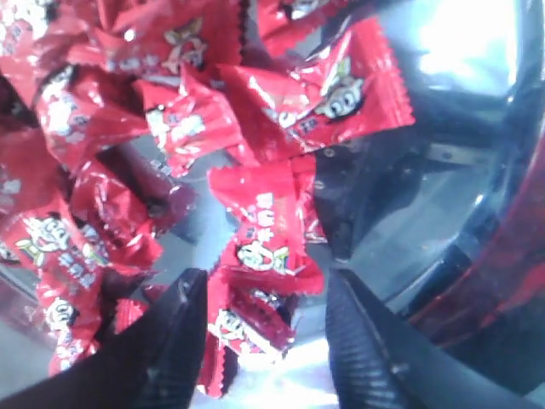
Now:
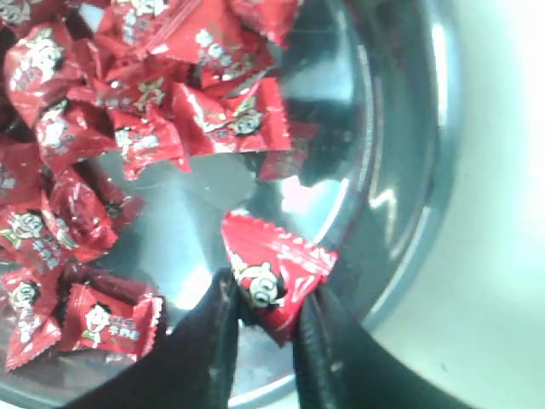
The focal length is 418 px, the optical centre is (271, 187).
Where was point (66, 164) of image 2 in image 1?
[85, 155]
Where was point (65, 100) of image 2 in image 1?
[69, 66]
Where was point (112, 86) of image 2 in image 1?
[127, 38]
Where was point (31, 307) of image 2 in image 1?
[69, 329]
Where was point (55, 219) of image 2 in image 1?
[80, 229]
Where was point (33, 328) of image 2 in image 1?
[74, 356]
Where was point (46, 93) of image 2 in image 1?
[41, 57]
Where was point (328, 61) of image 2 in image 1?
out of view
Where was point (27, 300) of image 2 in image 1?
[65, 321]
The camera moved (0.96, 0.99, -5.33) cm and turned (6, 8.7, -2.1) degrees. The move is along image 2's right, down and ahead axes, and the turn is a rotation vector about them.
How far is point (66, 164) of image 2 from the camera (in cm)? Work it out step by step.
Match in image 1: (85, 155)
Lens distortion: small
With the camera's turn undone = (85, 155) rotated by (-6, -8.7, 2.1) degrees = (4, 189)
Parallax in x = 4 - 66 = -62 px
Pixels from centre = 4 - 271 = -267 px
Depth = (focal length * move right - pixels from centre * move ahead) / parallax = (418 * 0.96 - (-267) * (-5.33)) / (-62) = (401.28 - 1423.11) / (-62) = -1021.83 / (-62) = 16.5 cm
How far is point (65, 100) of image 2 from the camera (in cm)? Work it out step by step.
Match in image 1: (69, 66)
Lens distortion: small
With the camera's turn undone = (69, 66) rotated by (-6, -8.7, 2.1) degrees = (-5, 95)
Parallax in x = -5 - 65 = -70 px
Pixels from centre = -5 - 271 = -276 px
Depth = (focal length * move right - pixels from centre * move ahead) / parallax = (418 * 0.96 - (-276) * (-5.33)) / (-70) = (401.28 - 1471.08) / (-70) = -1069.8 / (-70) = 15.3 cm
